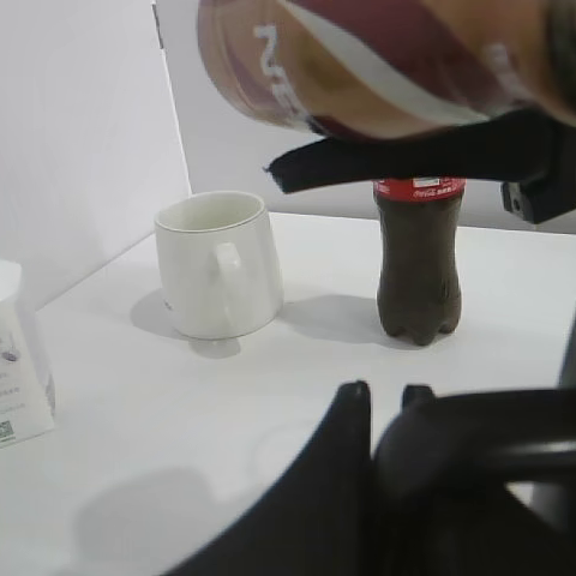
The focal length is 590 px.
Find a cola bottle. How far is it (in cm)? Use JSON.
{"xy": [418, 257], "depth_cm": 40.5}
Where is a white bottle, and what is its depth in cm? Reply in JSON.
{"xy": [11, 361], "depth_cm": 33.6}
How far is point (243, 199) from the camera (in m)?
0.485
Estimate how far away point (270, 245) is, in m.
0.461
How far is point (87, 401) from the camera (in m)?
0.389
